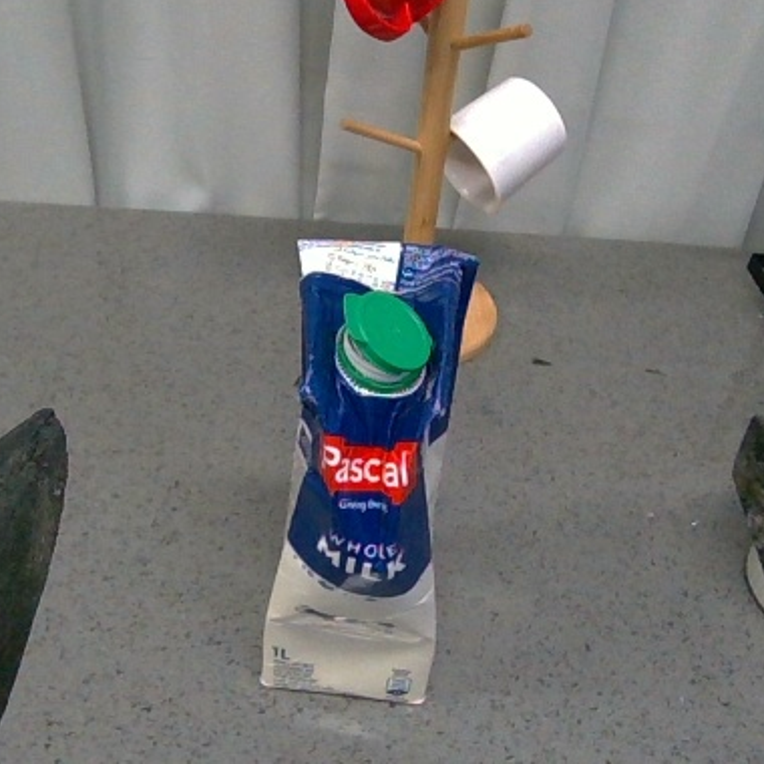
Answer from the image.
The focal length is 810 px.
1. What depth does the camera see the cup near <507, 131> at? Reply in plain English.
I'd say 51.8 centimetres.
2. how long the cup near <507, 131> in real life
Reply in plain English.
around 9.0 centimetres
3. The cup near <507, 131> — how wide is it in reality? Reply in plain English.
That'd be about 6.4 centimetres.
